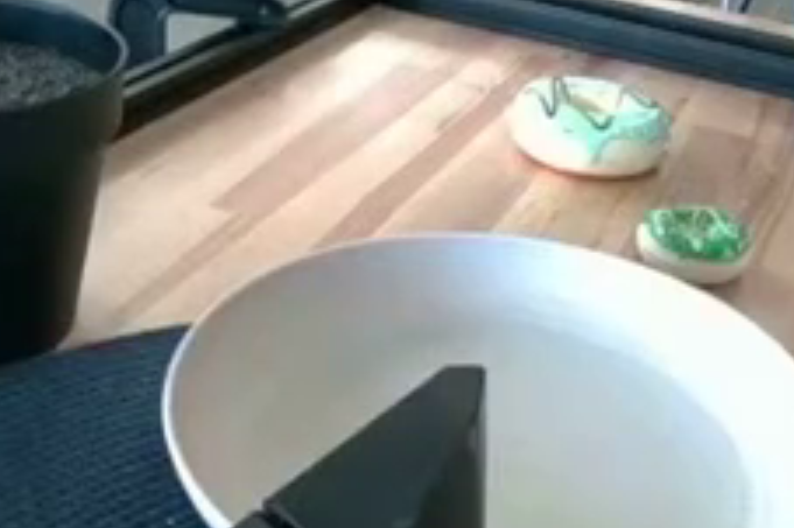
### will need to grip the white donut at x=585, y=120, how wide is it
8.2 centimeters.

